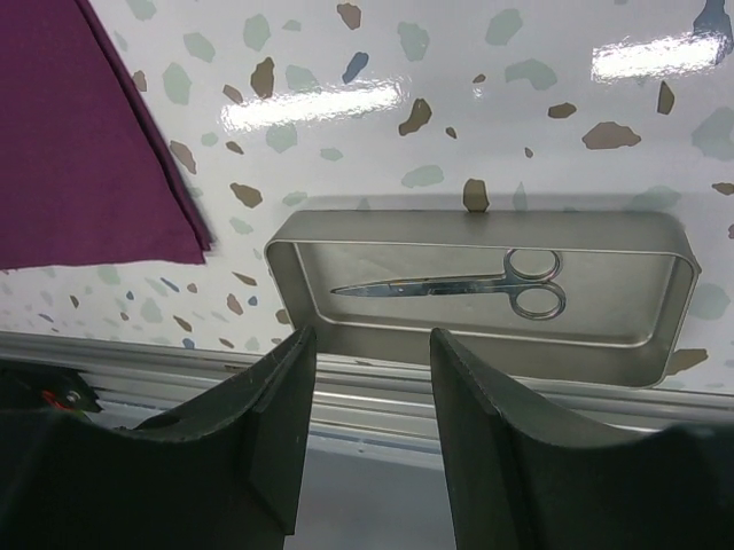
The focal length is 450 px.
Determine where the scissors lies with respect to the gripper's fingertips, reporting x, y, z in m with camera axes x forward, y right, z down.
[0.091, 0.074, -0.018]

